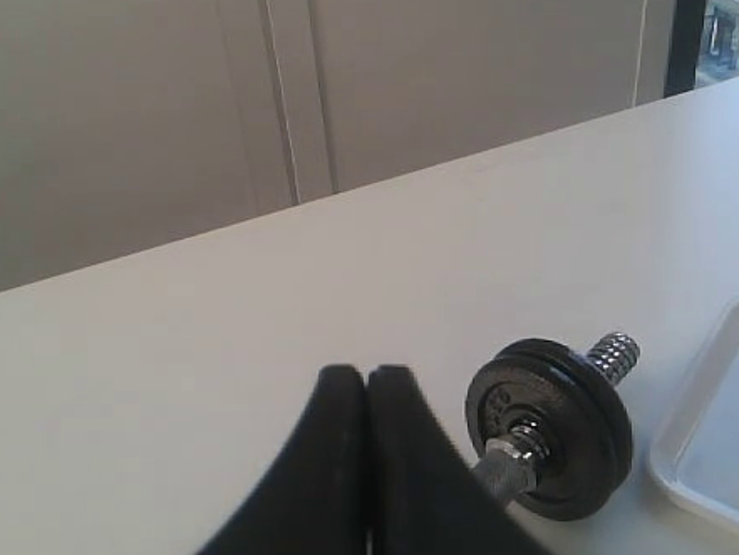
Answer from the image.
**the spot at (x=352, y=205) or the spot at (x=289, y=165) nearer to camera
Answer in a sentence.**
In this photo, of the spot at (x=352, y=205) and the spot at (x=289, y=165), the one closer to the camera is the spot at (x=352, y=205).

**the spot at (x=525, y=81) or the spot at (x=473, y=185) nearer to camera
Answer in a sentence.**
In this photo, of the spot at (x=525, y=81) and the spot at (x=473, y=185), the one closer to the camera is the spot at (x=473, y=185).

**the spot at (x=188, y=134) or the spot at (x=552, y=423) nearer to camera
Answer in a sentence.**
In this photo, of the spot at (x=188, y=134) and the spot at (x=552, y=423), the one closer to the camera is the spot at (x=552, y=423).

**Estimate how far from the lens the spot at (x=540, y=539) is. Answer in a sentence.**
The spot at (x=540, y=539) appears at a camera distance of 45.9 centimeters.

**Taking depth into account, what's the distance between the spot at (x=525, y=81) and the spot at (x=352, y=205)? Answer in a sentence.**
Measured point to point, the spot at (x=525, y=81) and the spot at (x=352, y=205) are 58.6 centimeters apart.

**Between the spot at (x=188, y=134) and the spot at (x=552, y=423), what's the distance? Answer in a sentence.**
From the spot at (x=188, y=134) to the spot at (x=552, y=423) it is 73.2 centimeters.

